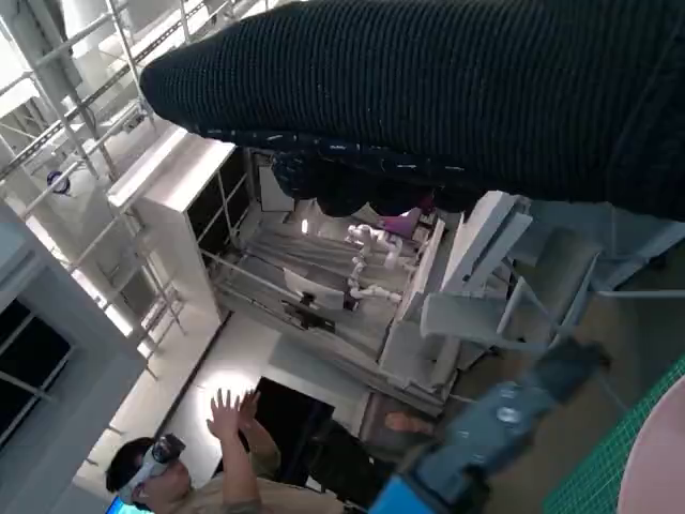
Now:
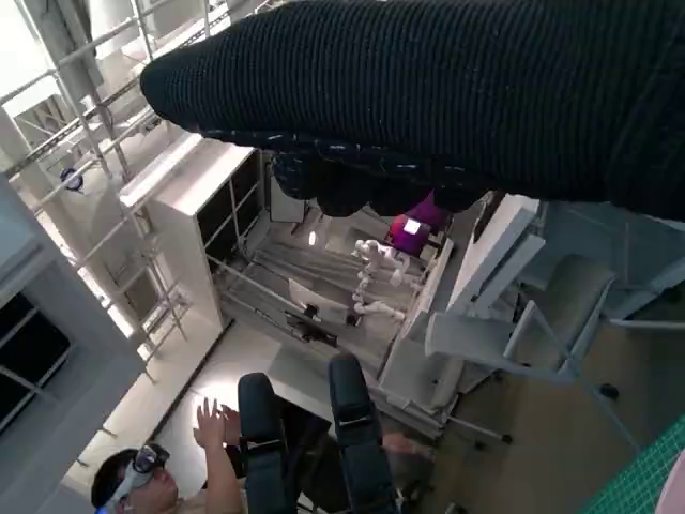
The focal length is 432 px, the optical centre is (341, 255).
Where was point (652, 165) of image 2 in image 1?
on the gripper
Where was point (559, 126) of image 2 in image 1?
on the gripper
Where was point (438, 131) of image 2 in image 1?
on the gripper
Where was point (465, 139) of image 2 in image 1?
on the gripper
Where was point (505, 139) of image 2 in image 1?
on the gripper
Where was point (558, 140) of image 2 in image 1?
on the gripper
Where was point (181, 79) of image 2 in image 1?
on the gripper
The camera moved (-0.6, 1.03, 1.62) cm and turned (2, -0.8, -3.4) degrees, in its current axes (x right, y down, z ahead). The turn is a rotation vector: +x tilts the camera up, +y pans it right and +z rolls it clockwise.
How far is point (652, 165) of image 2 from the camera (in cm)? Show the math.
Same point in image 1: it moves with the camera, so can't triangulate
Depth by eye ≈ 6.0 cm
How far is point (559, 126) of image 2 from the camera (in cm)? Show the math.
Same point in image 1: it moves with the camera, so can't triangulate
Depth by eye ≈ 6.5 cm
